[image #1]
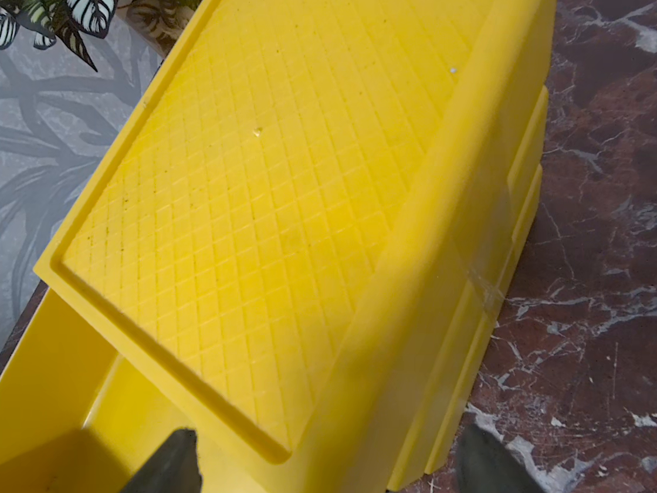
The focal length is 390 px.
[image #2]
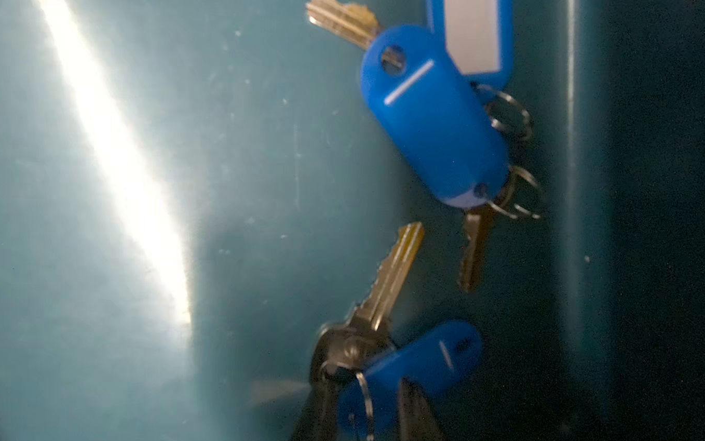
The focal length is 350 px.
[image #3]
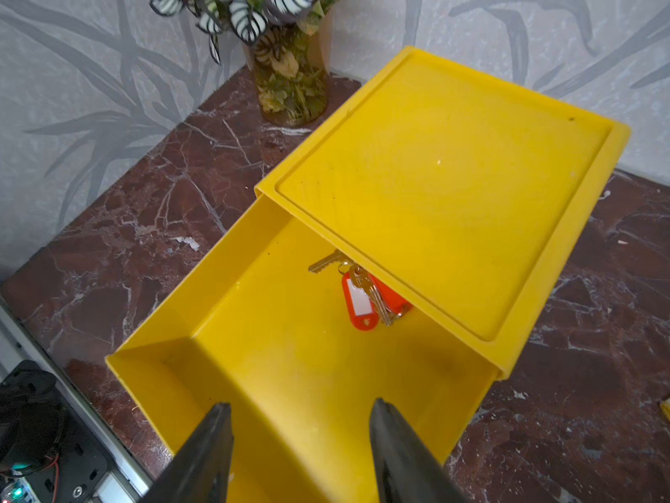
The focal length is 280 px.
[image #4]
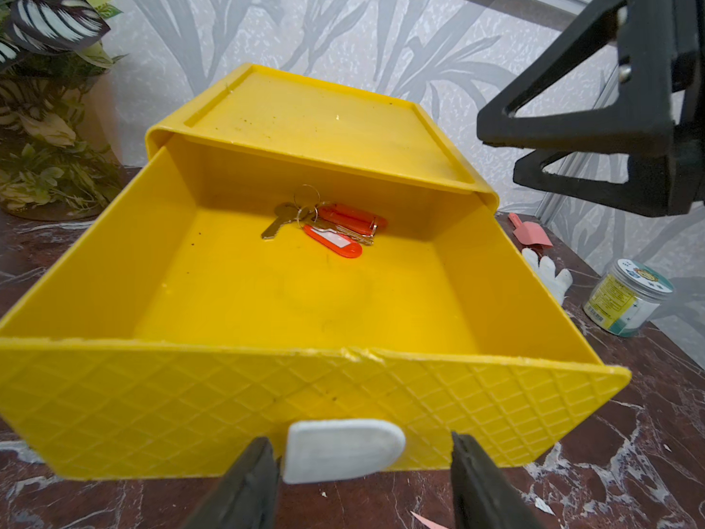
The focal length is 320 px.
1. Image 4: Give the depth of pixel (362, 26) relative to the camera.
roughly 565 mm
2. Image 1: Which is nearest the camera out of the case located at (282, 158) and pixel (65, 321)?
the case located at (282, 158)
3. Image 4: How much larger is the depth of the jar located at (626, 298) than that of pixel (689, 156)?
roughly 336 mm
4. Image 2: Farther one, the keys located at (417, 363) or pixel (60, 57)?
the keys located at (417, 363)
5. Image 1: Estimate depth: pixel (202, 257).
roughly 163 mm
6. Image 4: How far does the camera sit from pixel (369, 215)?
roughly 242 mm
